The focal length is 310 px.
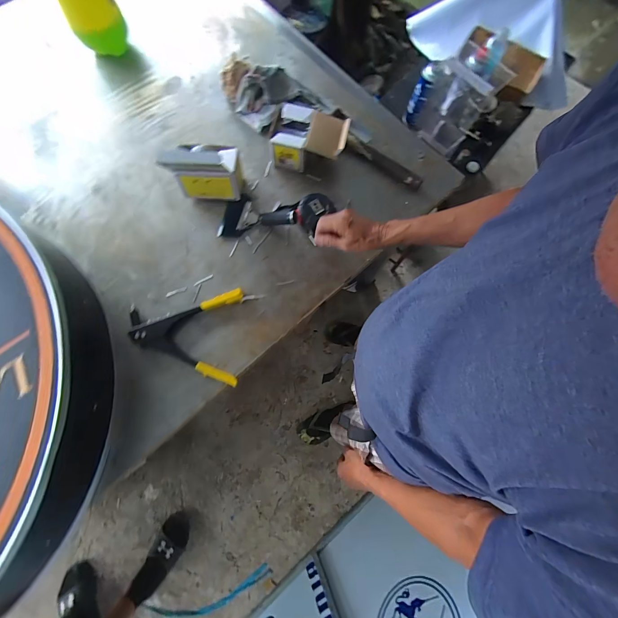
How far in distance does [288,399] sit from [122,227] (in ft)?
2.990

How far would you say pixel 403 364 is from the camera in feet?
1.193

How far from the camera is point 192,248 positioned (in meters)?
0.695

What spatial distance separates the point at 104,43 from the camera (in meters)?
0.827

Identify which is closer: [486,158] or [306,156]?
[306,156]

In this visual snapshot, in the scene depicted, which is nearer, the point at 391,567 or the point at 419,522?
the point at 419,522

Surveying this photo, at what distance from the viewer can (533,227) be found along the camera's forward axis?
0.751ft

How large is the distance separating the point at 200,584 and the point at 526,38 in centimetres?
228.1

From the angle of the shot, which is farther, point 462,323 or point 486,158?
point 486,158

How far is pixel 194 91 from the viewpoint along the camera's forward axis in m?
0.808

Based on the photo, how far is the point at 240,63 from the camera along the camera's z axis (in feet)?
2.469

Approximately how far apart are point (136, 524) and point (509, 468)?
141.6cm

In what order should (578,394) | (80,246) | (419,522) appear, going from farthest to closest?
(80,246) → (419,522) → (578,394)

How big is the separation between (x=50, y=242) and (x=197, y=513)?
1120mm

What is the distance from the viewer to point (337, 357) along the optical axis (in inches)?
55.59

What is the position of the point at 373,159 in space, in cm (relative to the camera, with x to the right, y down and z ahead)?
(16.0, -36.7, 76.0)

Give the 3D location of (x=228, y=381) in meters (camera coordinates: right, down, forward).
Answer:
(-0.160, 0.143, 0.612)

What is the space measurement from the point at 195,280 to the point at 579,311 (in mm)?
652

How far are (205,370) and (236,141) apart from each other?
0.566m

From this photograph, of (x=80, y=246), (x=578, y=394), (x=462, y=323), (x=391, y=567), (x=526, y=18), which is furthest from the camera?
(x=526, y=18)

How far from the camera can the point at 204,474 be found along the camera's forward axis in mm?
1285

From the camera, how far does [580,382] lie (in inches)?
6.67

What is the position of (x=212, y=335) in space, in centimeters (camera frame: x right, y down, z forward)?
(-20.4, 5.6, 65.3)
